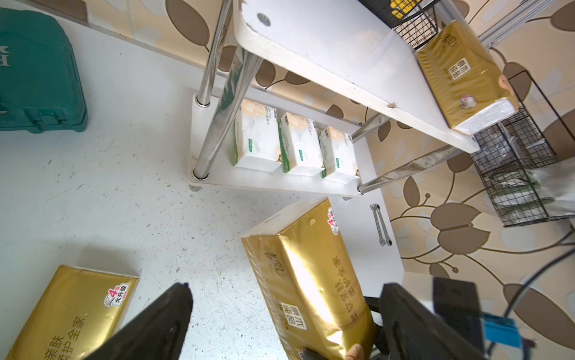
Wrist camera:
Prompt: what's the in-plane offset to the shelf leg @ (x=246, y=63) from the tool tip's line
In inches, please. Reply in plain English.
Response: 1.4 inches to the left and 3.7 inches up, then it's aligned.

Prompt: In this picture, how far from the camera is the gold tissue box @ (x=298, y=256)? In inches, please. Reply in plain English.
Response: Roughly 6.7 inches.

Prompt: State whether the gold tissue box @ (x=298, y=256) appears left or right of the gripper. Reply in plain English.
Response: Going by the photo, right.

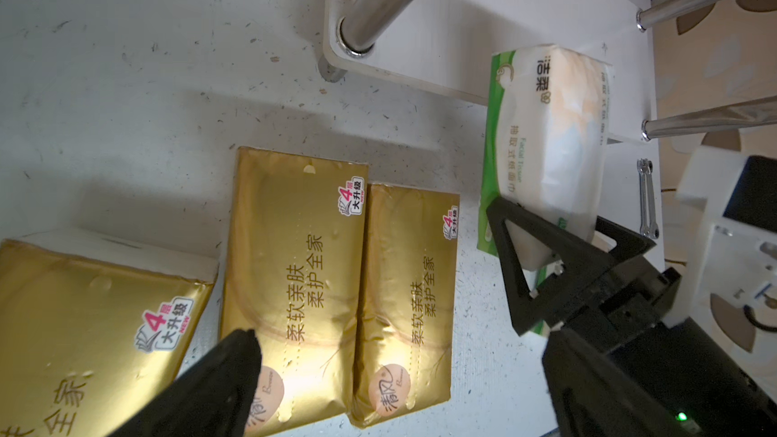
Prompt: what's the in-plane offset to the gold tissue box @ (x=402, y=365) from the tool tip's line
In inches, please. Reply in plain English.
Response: 0.0 inches to the left and 4.7 inches down, then it's aligned.

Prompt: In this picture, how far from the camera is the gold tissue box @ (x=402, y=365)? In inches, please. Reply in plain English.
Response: Roughly 8.3 inches.

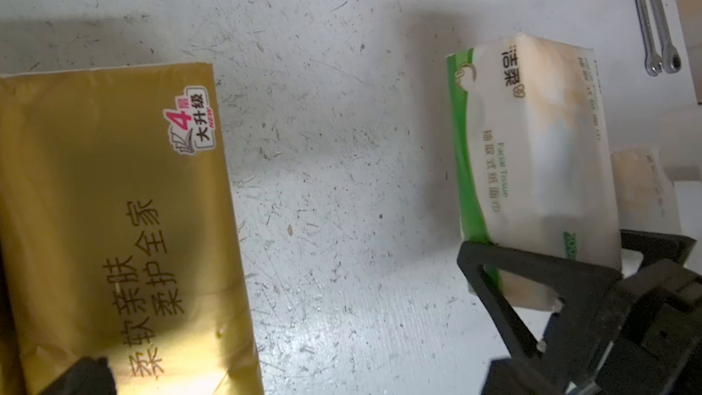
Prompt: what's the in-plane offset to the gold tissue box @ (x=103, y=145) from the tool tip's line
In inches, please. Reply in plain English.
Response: 2.8 inches to the left and 1.1 inches up, then it's aligned.

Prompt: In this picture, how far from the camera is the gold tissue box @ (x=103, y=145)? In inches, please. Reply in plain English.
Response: Roughly 5.6 inches.

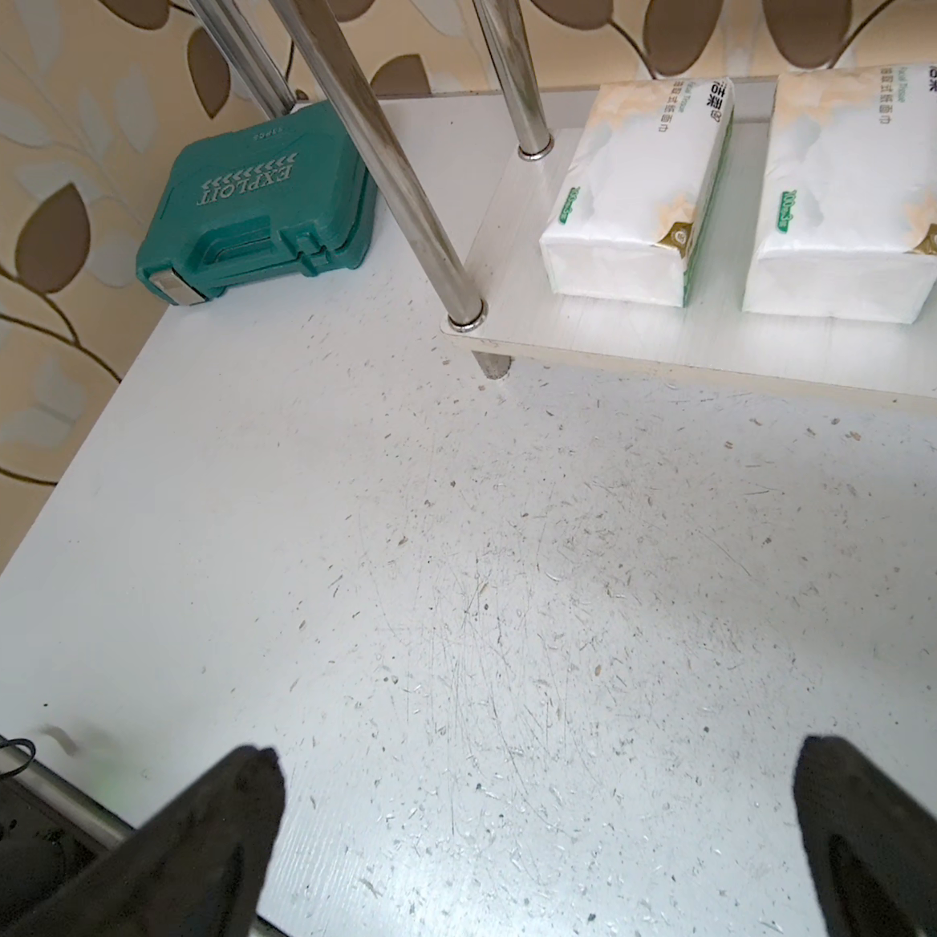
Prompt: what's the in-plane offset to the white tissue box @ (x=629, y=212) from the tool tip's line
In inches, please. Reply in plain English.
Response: 2.3 inches to the right and 2.9 inches up, then it's aligned.

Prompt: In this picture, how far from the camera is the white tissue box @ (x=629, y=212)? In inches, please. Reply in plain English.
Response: Roughly 12.6 inches.

